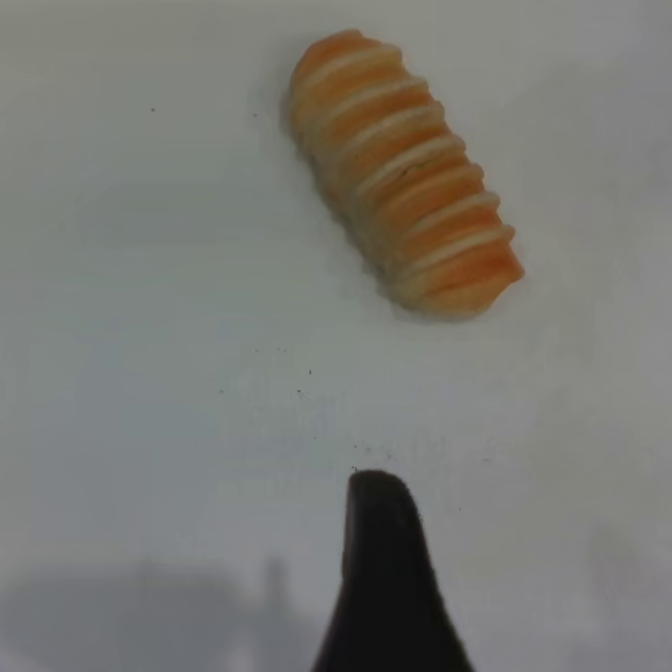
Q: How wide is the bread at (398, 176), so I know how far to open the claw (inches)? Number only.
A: 2.5
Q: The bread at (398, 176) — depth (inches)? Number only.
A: 15.7
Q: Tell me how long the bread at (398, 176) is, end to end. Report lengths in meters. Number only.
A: 0.146
